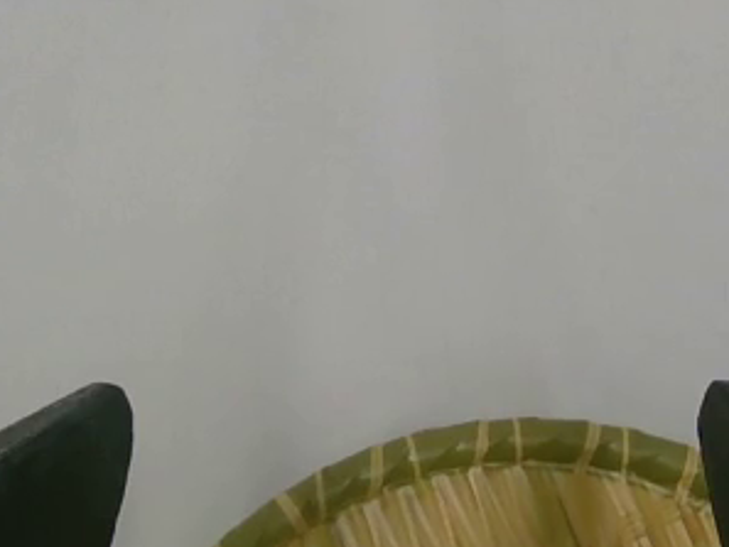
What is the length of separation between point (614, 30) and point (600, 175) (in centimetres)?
5.5

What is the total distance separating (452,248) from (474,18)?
0.272 ft

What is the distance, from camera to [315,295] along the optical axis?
0.24m

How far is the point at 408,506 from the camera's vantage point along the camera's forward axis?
0.644ft

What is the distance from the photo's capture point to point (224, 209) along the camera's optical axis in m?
0.26

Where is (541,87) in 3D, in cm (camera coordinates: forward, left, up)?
(27.5, -5.1, 5.4)

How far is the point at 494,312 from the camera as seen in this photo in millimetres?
238

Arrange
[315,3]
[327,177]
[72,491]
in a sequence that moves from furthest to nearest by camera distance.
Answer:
[315,3] > [327,177] > [72,491]

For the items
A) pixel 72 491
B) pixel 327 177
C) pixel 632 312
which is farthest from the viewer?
pixel 327 177

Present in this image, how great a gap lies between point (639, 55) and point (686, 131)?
1.19 inches

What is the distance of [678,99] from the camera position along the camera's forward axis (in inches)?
10.71

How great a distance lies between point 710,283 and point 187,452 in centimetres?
13.5

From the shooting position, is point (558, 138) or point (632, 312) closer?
point (632, 312)

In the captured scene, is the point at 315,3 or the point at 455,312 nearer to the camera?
the point at 455,312

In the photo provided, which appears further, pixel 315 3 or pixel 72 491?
pixel 315 3

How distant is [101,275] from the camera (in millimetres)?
246

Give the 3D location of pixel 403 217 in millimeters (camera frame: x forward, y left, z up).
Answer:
(253, -11, 15)

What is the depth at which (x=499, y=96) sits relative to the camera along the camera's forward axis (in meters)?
0.27

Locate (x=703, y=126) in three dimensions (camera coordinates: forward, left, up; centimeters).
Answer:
(26.6, -9.6, 4.2)

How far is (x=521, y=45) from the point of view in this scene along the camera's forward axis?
28.4 cm

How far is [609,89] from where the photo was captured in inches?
10.79

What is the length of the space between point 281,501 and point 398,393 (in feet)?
0.15

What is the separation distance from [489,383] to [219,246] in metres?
0.08
